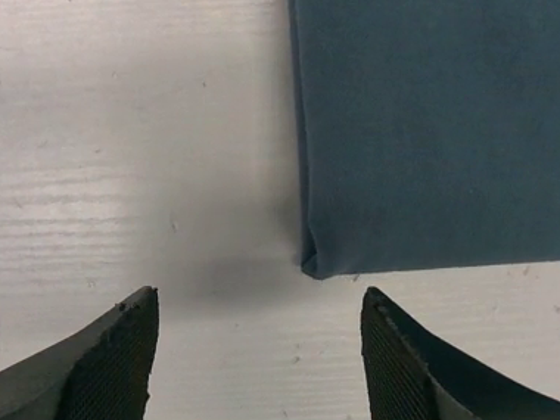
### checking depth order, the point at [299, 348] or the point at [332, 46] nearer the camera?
The point at [332, 46], by the look of it.

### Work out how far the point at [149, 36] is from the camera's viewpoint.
About 16.4 centimetres from the camera.

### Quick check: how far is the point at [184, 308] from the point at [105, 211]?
approx 4.1 centimetres

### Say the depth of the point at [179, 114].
Looks like 17.1 centimetres.

